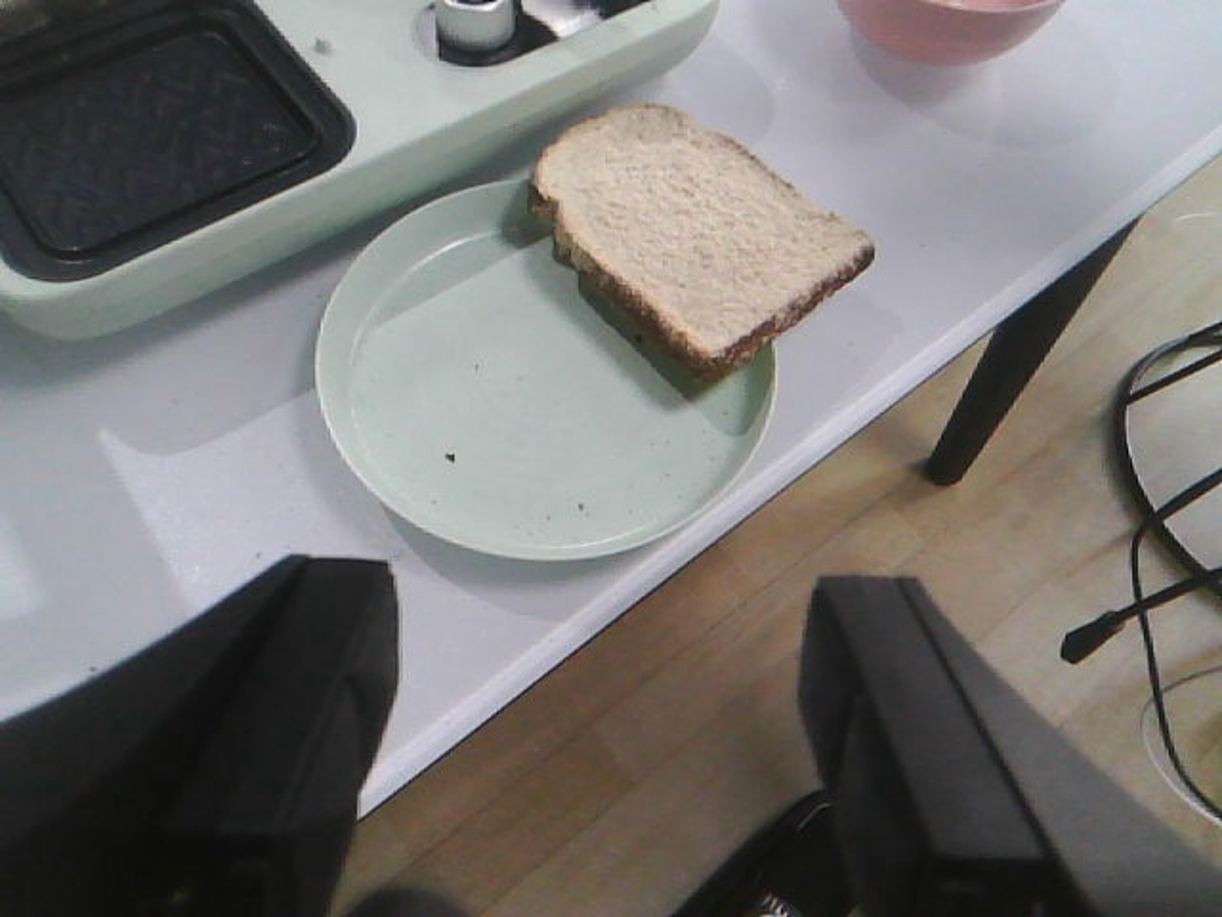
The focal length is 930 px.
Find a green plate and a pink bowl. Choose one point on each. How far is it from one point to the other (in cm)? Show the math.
Green plate: pixel (503, 411), depth ~ 38.4 cm
Pink bowl: pixel (923, 29), depth ~ 47.2 cm
Gap in the image plane ~ 27.7 cm
Depth gap = 47.2 - 38.4 = 8.8 cm
Total distance = sqrt(gap in the image plane**2 + depth gap**2) = sqrt(27.7**2 + 8.8**2) = 29.1 cm
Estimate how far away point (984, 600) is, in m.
1.22
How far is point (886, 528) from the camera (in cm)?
126.5
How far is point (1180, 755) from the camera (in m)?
1.14
